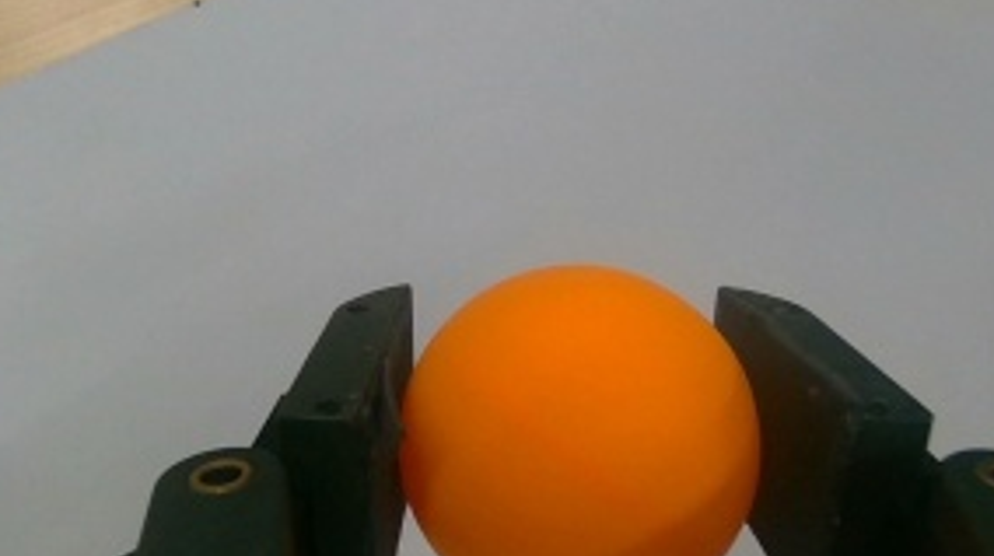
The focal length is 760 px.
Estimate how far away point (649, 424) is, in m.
0.081
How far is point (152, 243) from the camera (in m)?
0.243
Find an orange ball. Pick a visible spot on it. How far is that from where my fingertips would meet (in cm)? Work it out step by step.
Where the fingertips would meet: at (554, 353), depth ≈ 11.2 cm
Orange ball: at (582, 452), depth ≈ 7.9 cm
Forward = object depth − fingertip depth = 7.9 − 11.2 = -3.3 cm
Right of the fingertips ≈ 0.0 cm
Down from the fingertips ≈ 1.0 cm
Total distance = √(forward² + right² + down²) = √((-3.3)² + 0.0² + 1.0²) = 3.4 cm
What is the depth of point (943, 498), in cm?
7.0
